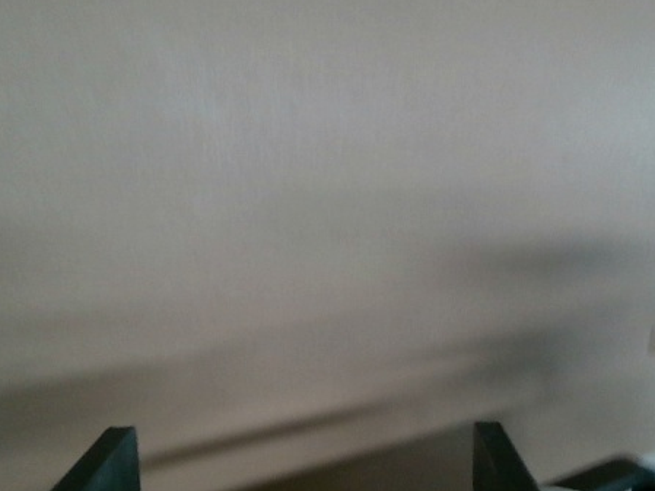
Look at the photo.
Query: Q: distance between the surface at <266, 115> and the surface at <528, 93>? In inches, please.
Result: 7.6 inches
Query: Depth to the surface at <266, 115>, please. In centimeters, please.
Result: 29.4 centimeters
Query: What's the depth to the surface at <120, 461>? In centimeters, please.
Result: 14.2 centimeters
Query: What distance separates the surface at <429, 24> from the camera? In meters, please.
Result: 0.334 meters
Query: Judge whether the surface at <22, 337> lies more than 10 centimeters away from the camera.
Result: yes
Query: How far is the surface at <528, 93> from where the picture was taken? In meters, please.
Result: 0.378 meters
